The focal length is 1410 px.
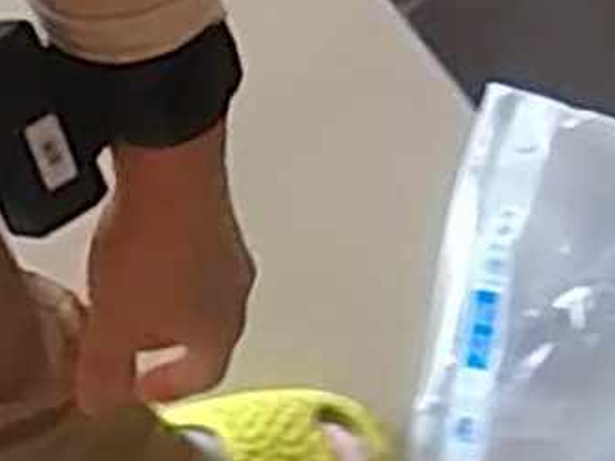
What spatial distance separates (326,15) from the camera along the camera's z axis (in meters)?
1.227

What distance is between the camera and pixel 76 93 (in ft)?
1.473

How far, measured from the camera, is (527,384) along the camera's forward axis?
113.4cm

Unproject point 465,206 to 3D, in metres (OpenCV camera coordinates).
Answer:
(0.130, -0.020, 1.155)

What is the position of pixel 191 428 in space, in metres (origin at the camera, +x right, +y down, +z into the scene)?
(-0.090, 0.153, 1.099)

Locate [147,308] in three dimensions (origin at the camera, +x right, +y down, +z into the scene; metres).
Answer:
(-0.060, 0.029, 0.529)

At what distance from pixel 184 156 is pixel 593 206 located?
680 mm

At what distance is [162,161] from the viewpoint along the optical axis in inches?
20.18

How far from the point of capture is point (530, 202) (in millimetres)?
1140

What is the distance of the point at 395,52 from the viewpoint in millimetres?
1209

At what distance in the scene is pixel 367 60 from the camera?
1.212m

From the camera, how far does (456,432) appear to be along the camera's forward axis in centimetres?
113.2

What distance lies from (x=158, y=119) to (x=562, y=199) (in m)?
0.724

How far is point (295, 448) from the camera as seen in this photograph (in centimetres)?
108.5
